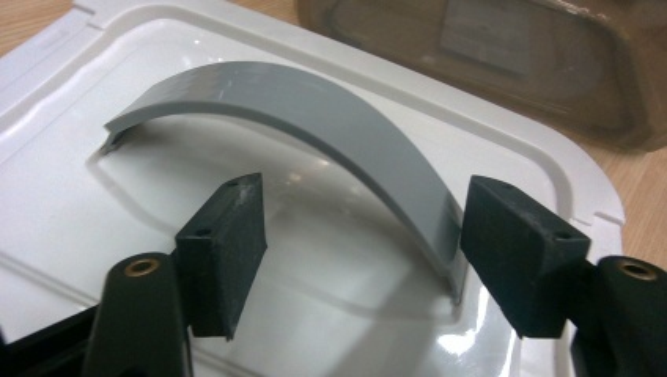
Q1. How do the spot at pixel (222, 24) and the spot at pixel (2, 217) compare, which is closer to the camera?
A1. spot at pixel (2, 217)

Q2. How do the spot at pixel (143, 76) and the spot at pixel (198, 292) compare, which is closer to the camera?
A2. spot at pixel (198, 292)

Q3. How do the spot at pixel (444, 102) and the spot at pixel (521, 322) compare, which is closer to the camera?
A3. spot at pixel (521, 322)

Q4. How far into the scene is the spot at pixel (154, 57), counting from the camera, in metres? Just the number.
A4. 0.151

